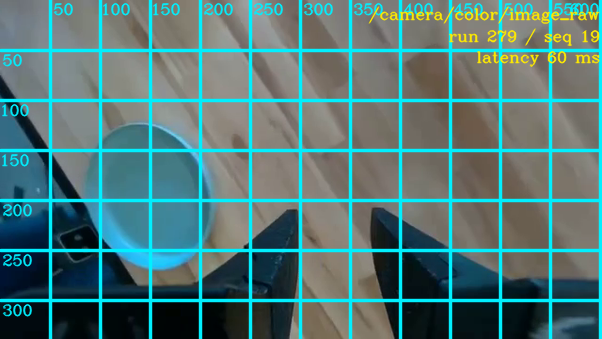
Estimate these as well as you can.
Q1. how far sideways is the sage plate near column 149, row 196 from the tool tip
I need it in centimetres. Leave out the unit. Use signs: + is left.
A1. +22.0

